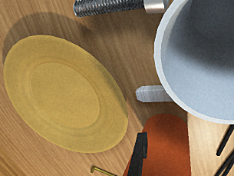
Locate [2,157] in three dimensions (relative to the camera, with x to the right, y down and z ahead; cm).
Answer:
(-33.6, 19.0, 54.5)

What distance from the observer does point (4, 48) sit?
0.811ft

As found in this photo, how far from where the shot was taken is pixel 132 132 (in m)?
0.259

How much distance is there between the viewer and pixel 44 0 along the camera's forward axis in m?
0.195

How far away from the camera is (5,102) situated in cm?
30.9

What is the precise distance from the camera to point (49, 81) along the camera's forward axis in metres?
0.247

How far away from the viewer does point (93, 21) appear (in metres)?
0.193

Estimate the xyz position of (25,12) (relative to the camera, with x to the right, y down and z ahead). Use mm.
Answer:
(-99, -78, 208)

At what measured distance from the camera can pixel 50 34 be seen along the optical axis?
0.214 m

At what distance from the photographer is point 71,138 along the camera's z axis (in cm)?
28.5

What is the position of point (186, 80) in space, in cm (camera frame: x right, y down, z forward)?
(3.9, -0.4, 11.7)

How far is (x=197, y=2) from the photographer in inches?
5.91
